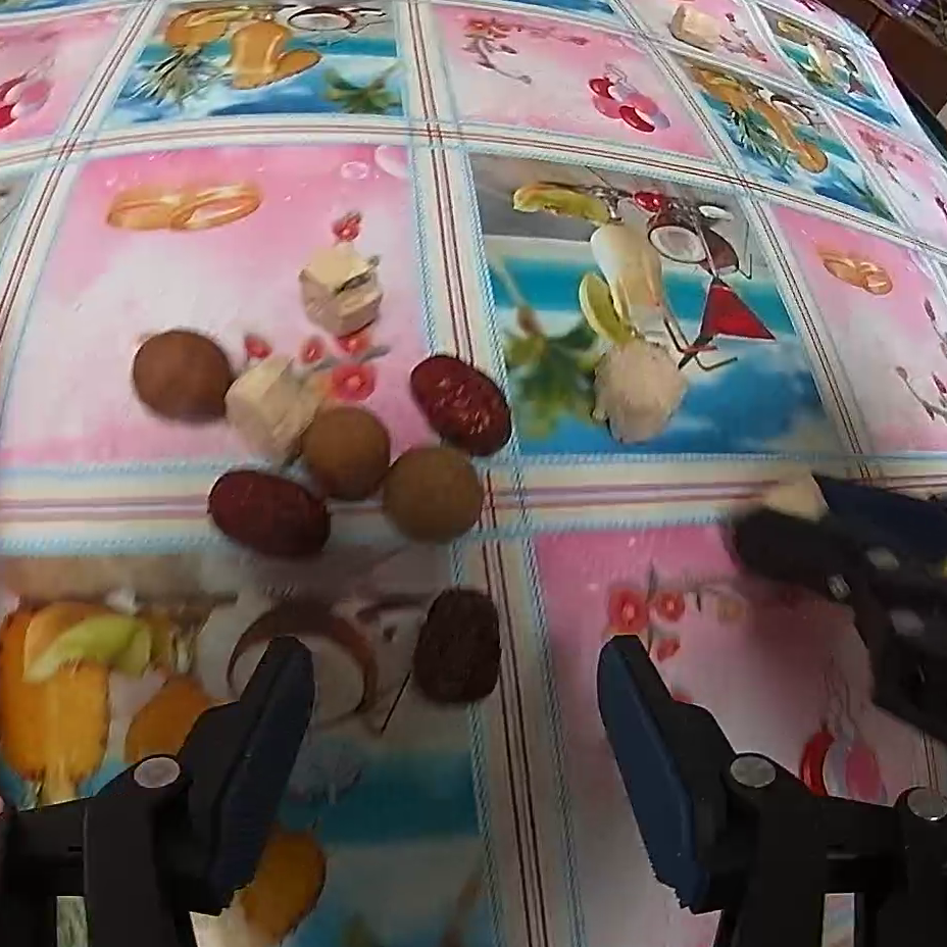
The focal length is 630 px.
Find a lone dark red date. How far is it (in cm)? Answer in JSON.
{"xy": [457, 656], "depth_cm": 12.9}
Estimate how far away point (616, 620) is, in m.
0.15
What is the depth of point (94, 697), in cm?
12.2
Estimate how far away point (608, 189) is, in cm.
22.0
